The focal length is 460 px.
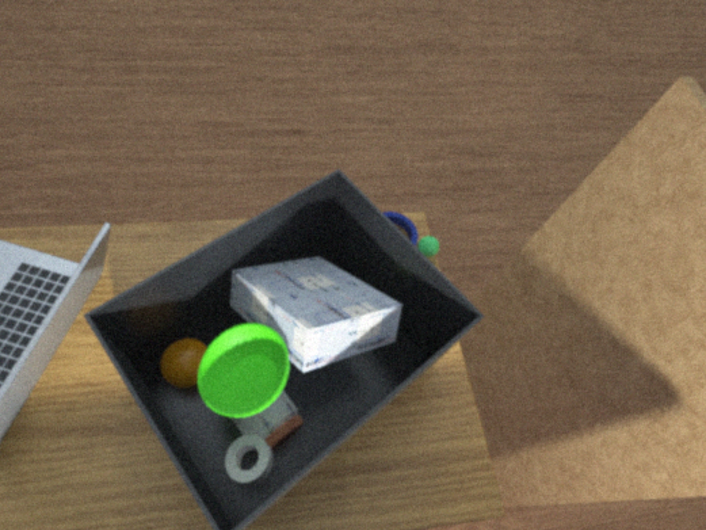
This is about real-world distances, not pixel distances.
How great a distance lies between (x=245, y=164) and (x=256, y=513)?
1731mm

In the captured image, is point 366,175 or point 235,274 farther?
point 366,175

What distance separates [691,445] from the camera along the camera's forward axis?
2.556 feet

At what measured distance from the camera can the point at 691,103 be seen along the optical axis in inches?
28.94

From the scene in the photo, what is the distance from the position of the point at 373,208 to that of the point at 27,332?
0.580 m

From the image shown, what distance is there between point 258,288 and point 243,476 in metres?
0.243

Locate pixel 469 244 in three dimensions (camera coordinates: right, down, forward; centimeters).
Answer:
(49.1, -8.7, 199.0)

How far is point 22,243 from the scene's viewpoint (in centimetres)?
79.4

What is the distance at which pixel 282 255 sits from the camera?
0.789 meters

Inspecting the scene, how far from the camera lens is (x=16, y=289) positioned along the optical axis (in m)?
0.741

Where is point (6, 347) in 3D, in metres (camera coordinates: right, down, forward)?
(-0.541, 0.129, 0.696)

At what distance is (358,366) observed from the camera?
784 millimetres

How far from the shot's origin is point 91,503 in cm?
63.2

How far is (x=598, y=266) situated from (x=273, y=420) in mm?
706

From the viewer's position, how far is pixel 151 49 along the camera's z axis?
7.439ft

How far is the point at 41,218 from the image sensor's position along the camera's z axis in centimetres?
173.3

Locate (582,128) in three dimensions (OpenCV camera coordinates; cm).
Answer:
(118.4, -71.1, 245.6)

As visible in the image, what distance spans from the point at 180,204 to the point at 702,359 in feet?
5.633

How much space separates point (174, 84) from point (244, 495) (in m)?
2.056
